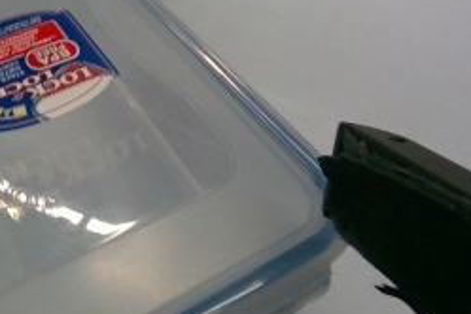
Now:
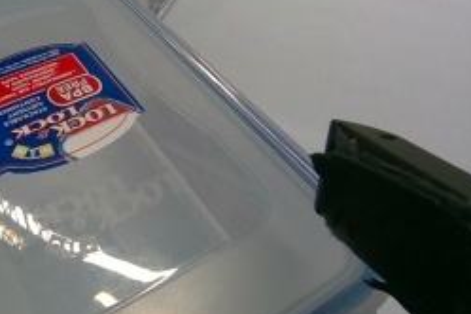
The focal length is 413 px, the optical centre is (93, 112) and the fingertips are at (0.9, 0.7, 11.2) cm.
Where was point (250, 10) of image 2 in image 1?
out of view
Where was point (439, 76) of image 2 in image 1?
[442, 48]
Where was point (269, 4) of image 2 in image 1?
out of view
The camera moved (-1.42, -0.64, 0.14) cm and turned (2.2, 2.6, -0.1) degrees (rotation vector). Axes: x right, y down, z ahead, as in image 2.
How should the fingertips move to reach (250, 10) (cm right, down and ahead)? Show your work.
In image 1: out of view, so can't triangulate
Depth ~ 29.4 cm
Right of the camera = (x - centre x) * depth / focal length = (250 - 93) * 29.4 / 413 = 11.2 cm
Down from the camera = (y - centre y) * depth / focal length = (10 - 112) * 29.4 / 413 = -7.3 cm
Offset = (right, down, depth) - fingertips = (11.2, -7.3, 29.4) - (0.9, 0.7, 11.2) = (10.3, -8.0, 18.2) cm
Between the fingers? no
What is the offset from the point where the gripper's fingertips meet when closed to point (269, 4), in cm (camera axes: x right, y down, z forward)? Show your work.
In image 1: out of view, so can't triangulate
Depth ~ 29.8 cm
Right of the camera = (x - centre x) * depth / focal length = (269 - 93) * 29.8 / 413 = 12.7 cm
Down from the camera = (y - centre y) * depth / focal length = (4 - 112) * 29.8 / 413 = -7.8 cm
Offset = (right, down, depth) - fingertips = (12.7, -7.8, 29.8) - (0.9, 0.7, 11.2) = (11.8, -8.5, 18.6) cm
Between the fingers? no
